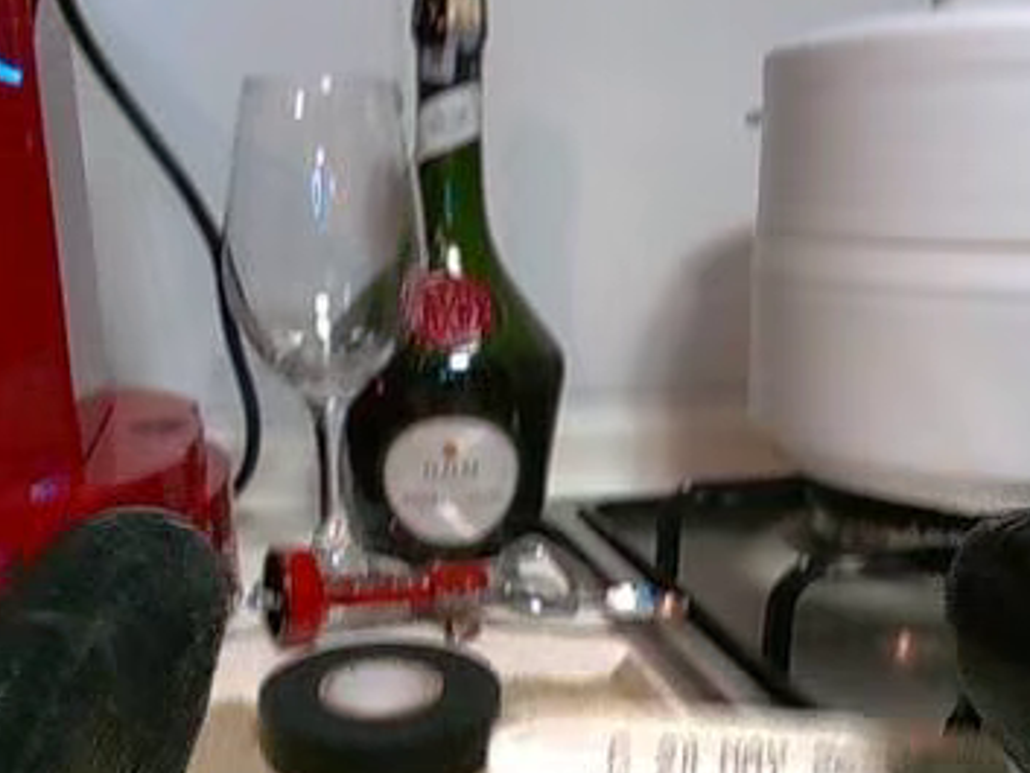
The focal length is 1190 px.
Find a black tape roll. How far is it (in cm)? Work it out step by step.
Location: (337, 739)
Edges: (261, 720), (494, 720)
Span in the image = 494 - 261 = 233 px
Actual span ~ 6.8 cm
Depth = focal length * actual span / span in the image = 1190 * 6.8 / 233 = 34.7 cm
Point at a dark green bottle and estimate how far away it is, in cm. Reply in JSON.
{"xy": [453, 424], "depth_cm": 48.3}
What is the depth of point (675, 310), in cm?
61.6
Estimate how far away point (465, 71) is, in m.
0.49
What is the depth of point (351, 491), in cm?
49.3
